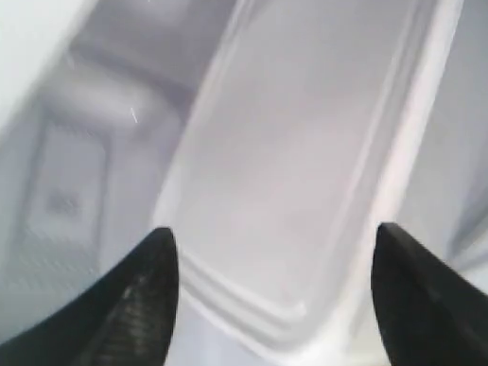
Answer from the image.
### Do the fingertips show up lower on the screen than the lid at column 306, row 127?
Yes

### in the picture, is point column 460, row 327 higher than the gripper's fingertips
No

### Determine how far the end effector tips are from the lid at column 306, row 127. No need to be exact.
Approx. 6 cm

